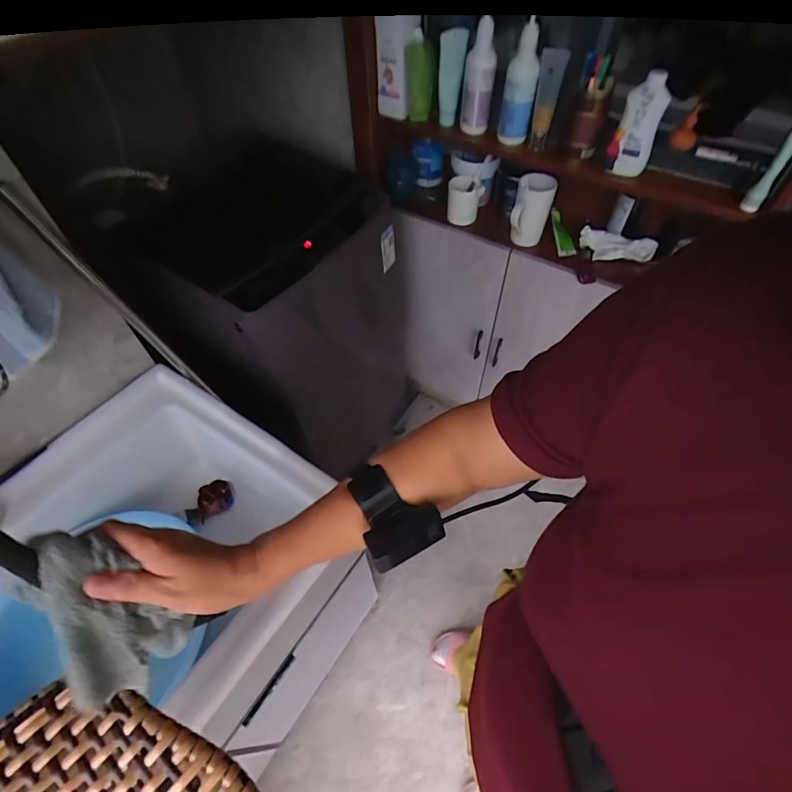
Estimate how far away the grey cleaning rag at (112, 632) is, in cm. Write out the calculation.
Endpoints: (0, 637), (200, 637)
Physical span ≈ 15.0 cm
Apparent span = 200 - 0 = 200 px
Focal length ≈ 440 px
Depth = focal length · physical span / apparent span = 440 · 15.0 / 200 = 33.0 cm
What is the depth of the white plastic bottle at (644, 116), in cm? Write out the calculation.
Endpoints: (660, 69), (619, 176)
Physical span ≈ 22.4 cm
Apparent span = √((660 - 619)² + (176 - 69)²) = 115 px
Depth = focal length · physical span / apparent span = 440 · 22.4 / 115 = 85.7 cm
